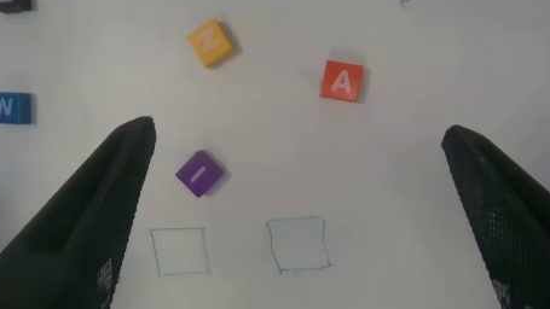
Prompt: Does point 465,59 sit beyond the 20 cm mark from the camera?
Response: yes

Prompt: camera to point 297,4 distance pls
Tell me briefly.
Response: Approximately 33.0 cm.

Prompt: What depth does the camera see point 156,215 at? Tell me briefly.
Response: About 36.4 cm.

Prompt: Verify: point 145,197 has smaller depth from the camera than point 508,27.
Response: no

